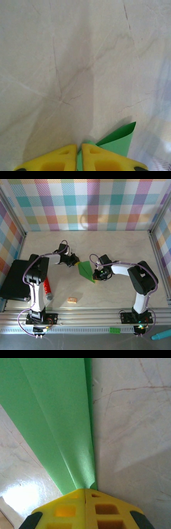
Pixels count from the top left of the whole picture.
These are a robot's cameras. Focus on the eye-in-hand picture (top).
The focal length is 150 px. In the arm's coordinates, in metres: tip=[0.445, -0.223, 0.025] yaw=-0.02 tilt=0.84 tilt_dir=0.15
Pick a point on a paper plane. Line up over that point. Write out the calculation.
Paper plane: at (121, 140)
Spot straight below the gripper: (75, 149)
Error right in the picture ~ 0.050 m
Error up in the picture ~ -0.018 m, after correcting for the viewing angle (in raw pixels, the point is above the landing spot)
Picture right, in the arm's axes = (cos(yaw), sin(yaw)) = (cos(-0.02), sin(-0.02)) = (1.000, -0.020)
Picture up, in the arm's axes = (-sin(yaw), cos(yaw)) = (0.020, 1.000)
Move = error right * picture right + error up * picture up = 0.050 * (1.000, -0.020) + (-0.018) * (0.020, 1.000) = (0.050, -0.019) m
Target = tip + move = (0.445, -0.223) + (0.050, -0.019) = (0.495, -0.242) m
Distance to move = sqrt(0.050**2 + (-0.019)**2) = 0.053 m
Lined up before moving (within 0.02 m)? 0.053 >= 0.02, so no
